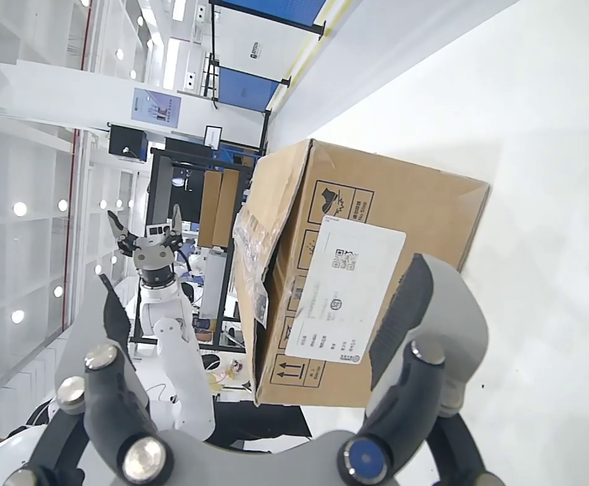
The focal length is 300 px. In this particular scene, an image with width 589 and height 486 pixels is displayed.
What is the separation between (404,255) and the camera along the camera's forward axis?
256mm

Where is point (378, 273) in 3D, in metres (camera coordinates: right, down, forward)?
(0.069, 0.027, 0.255)

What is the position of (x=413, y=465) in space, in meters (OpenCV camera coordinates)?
(0.117, 0.220, 0.298)

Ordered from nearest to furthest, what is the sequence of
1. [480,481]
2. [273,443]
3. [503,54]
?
[480,481], [503,54], [273,443]

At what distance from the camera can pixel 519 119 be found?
23.4 centimetres

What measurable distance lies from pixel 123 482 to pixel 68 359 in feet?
0.148

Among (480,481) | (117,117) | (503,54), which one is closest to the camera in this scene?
(480,481)

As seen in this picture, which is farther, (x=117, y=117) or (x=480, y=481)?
(x=117, y=117)

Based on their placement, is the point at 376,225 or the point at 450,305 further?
the point at 376,225

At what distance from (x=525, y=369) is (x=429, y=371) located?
19.3cm

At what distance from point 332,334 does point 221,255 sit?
95.1 centimetres

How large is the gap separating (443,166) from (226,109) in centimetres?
403.5

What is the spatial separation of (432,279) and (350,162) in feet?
0.501

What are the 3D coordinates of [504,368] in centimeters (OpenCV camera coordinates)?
(15.3, 9.2, 22.4)

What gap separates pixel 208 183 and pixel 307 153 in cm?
94.9

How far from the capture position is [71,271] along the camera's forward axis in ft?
14.786

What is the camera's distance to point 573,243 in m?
0.190

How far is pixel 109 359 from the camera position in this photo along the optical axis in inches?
2.87

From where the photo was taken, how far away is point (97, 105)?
3508 millimetres

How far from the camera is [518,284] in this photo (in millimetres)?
223

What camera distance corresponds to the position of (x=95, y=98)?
11.401 ft

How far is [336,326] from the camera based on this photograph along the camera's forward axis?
0.862 ft

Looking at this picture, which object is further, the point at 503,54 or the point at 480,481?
the point at 503,54
